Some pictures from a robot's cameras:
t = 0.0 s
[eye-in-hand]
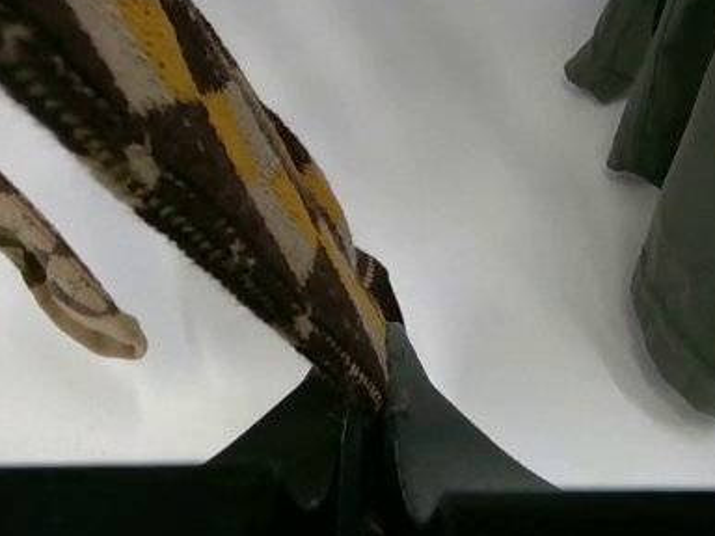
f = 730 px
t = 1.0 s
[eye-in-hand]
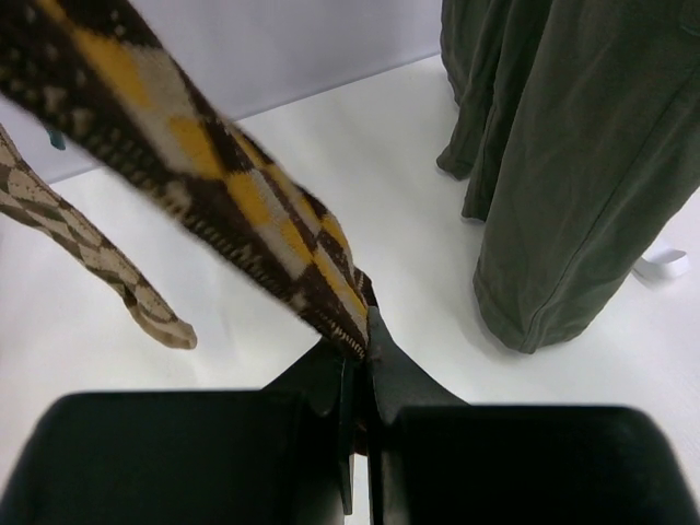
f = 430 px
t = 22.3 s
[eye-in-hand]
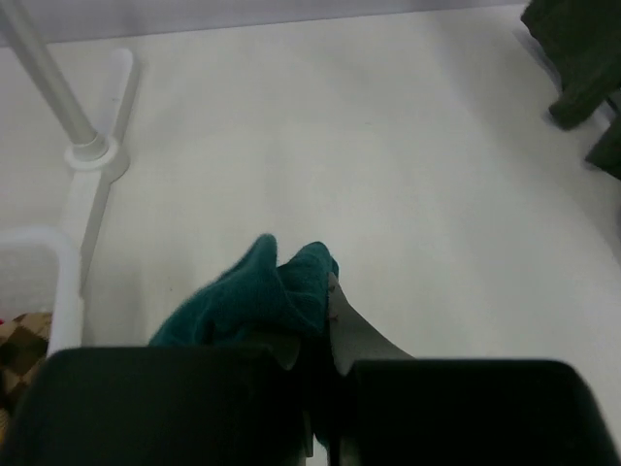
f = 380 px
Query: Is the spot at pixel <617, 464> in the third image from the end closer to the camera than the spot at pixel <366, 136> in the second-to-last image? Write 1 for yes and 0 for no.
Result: 1
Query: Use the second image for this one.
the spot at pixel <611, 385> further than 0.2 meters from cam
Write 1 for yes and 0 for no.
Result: 1
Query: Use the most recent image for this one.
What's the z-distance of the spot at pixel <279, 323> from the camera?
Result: 0.094 meters.
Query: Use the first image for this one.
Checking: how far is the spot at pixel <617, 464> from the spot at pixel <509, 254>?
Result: 0.126 meters.
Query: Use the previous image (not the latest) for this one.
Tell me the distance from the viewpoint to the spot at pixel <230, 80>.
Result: 0.569 meters.
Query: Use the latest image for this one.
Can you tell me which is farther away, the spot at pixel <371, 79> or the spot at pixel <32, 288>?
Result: The spot at pixel <371, 79>.
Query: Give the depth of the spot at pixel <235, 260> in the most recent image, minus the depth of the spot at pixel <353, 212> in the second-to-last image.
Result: -0.104 meters.
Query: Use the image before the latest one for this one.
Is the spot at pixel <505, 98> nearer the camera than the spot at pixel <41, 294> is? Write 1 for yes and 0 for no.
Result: 1
